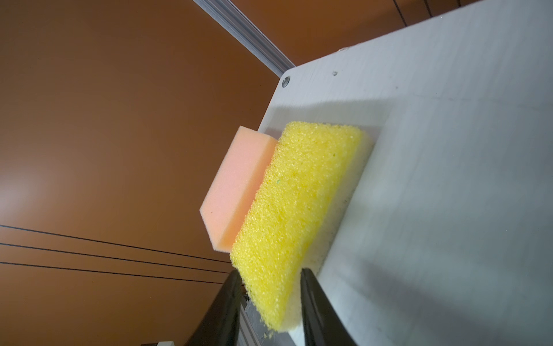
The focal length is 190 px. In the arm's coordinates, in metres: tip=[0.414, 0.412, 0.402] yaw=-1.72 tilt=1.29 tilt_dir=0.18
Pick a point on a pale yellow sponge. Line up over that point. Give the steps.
Pale yellow sponge: at (285, 238)
Going straight down, the gripper lands at: (296, 283)
Error right in the image ~ -0.004 m
Error up in the image ~ 0.024 m
Image right, in the arm's axes = (cos(yaw), sin(yaw)) = (cos(-1.72), sin(-1.72)) = (-0.149, -0.989)
Image up, in the arm's axes = (-sin(yaw), cos(yaw)) = (0.989, -0.149)
Move = error right * image right + error up * image up = -0.004 * (-0.149, -0.989) + 0.024 * (0.989, -0.149) = (0.024, 0.000) m
Goal = tip + move = (0.414, 0.412) + (0.024, 0.000) = (0.438, 0.412) m
Length of the move = sqrt(0.024**2 + 0.000**2) = 0.024 m
Lined up before moving (within 0.02 m)? 0.024 >= 0.02, so no
